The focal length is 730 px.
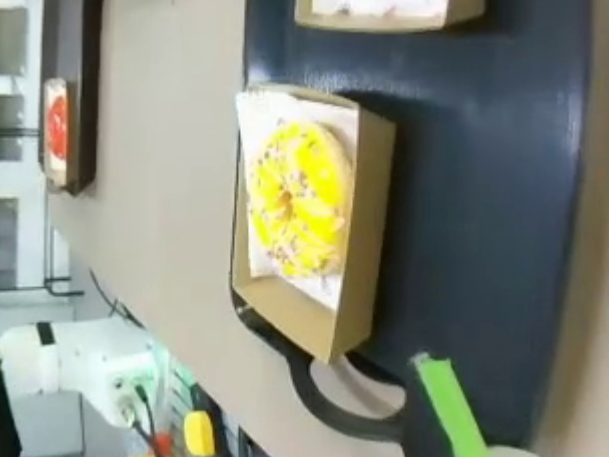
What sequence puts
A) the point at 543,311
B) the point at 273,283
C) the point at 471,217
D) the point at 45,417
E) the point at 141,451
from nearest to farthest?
the point at 543,311 < the point at 471,217 < the point at 273,283 < the point at 141,451 < the point at 45,417

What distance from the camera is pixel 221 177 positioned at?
1.992 ft

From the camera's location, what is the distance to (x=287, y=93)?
0.44 meters

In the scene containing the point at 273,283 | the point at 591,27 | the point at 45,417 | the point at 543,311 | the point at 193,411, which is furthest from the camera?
the point at 45,417

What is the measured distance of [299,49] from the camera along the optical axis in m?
0.47

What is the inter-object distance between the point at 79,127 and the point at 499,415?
736 millimetres

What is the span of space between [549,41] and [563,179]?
0.06 metres

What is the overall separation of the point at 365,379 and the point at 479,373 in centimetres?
9.3

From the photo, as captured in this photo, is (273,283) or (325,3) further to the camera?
(273,283)

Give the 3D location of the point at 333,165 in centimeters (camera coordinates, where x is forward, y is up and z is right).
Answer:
(40.2, 3.5, 1.6)

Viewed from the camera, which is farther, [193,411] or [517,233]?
[193,411]

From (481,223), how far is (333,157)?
96mm

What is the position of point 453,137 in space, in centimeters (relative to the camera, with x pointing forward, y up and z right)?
(36.2, 4.5, 7.6)

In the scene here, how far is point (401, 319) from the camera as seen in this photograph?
0.40 metres

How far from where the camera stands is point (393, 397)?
0.40m

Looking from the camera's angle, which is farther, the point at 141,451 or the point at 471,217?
the point at 141,451

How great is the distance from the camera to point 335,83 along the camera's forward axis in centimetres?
44.7

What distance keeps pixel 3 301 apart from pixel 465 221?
4.32 meters

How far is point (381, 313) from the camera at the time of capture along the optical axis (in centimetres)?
41.9

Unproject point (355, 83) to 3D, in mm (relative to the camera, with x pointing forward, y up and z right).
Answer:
(430, 86, 32)

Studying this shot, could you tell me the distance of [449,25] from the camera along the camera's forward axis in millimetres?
357

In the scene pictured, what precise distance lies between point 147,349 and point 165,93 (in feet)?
1.82

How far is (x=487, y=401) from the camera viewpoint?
1.141 ft
